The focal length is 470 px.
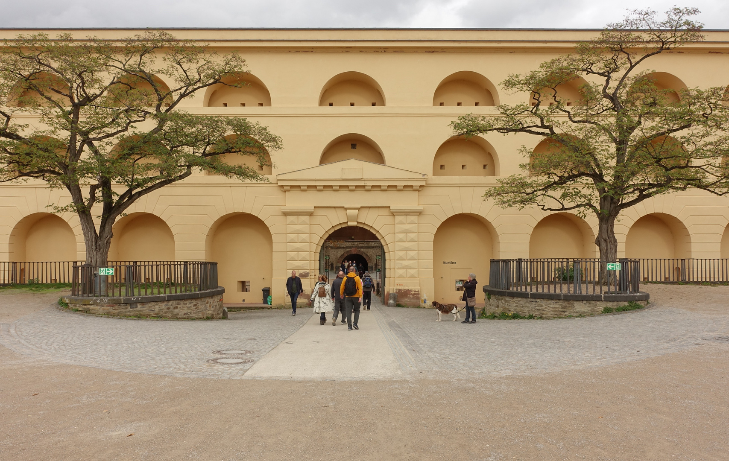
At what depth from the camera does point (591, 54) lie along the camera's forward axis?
1527 centimetres

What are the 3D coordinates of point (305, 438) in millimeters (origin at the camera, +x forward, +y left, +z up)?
(4676, 586, -2080)

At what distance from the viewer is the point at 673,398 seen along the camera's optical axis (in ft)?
19.1

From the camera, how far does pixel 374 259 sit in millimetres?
45719

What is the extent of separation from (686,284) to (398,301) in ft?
39.8

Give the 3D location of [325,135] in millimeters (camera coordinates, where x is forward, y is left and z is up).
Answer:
(22016, 1852, 4458)

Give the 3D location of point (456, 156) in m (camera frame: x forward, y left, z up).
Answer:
(23.23, -4.57, 3.71)

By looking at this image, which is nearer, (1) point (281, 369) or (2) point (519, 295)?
(1) point (281, 369)

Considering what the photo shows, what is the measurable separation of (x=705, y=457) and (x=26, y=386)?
7.94 metres

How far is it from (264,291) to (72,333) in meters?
12.1

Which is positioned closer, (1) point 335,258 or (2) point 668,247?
(2) point 668,247

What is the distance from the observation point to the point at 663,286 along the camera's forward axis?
18.3 metres

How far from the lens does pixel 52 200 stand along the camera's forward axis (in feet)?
70.5

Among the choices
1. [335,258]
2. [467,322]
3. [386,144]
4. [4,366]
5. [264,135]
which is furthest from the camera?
[335,258]

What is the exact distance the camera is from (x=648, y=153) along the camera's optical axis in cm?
1389

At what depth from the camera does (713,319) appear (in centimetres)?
1105

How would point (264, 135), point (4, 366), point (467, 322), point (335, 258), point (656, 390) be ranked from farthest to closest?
point (335, 258) → point (264, 135) → point (467, 322) → point (4, 366) → point (656, 390)

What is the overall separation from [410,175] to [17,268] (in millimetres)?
18765

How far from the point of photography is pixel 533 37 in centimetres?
2247

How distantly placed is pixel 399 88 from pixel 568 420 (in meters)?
19.4

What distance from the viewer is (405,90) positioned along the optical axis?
22.3m

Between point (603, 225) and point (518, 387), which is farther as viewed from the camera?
point (603, 225)

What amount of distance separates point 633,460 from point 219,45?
74.6 ft
